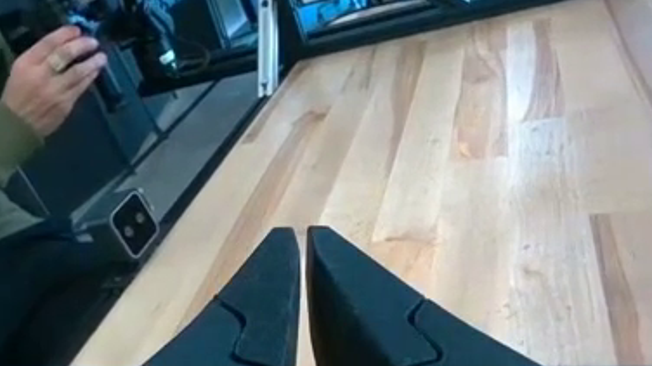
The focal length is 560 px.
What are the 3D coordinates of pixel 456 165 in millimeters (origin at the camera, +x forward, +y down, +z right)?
(441, -14, 97)

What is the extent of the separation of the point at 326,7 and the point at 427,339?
789 millimetres

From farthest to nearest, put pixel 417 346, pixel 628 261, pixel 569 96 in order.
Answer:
pixel 569 96, pixel 628 261, pixel 417 346

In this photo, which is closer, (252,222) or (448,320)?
(448,320)

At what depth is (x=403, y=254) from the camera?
14.56 inches

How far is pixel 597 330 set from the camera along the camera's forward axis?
0.283m

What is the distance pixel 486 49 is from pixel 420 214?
0.294 m

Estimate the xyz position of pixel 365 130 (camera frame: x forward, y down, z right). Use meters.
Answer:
(0.538, -0.049, 0.035)

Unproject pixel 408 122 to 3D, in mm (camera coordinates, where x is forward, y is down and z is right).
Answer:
(528, -56, 73)

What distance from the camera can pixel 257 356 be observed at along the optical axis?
6.1 cm

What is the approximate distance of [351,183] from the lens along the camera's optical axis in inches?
18.34

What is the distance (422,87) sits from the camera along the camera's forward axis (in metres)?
0.585

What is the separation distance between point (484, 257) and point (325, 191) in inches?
6.10

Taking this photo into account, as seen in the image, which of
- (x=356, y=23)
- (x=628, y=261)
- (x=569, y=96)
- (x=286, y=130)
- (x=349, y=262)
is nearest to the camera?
(x=349, y=262)

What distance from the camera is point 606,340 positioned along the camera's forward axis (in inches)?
10.90

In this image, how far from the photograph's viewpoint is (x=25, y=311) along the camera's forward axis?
0.467 metres

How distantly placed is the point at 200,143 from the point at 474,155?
0.323m

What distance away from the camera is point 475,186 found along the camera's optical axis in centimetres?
41.1

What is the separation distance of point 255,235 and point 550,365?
0.231 m

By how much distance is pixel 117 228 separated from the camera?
430mm

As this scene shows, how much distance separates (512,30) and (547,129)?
242mm

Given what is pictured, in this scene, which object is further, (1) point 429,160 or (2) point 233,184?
(2) point 233,184

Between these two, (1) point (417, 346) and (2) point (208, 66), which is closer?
(1) point (417, 346)
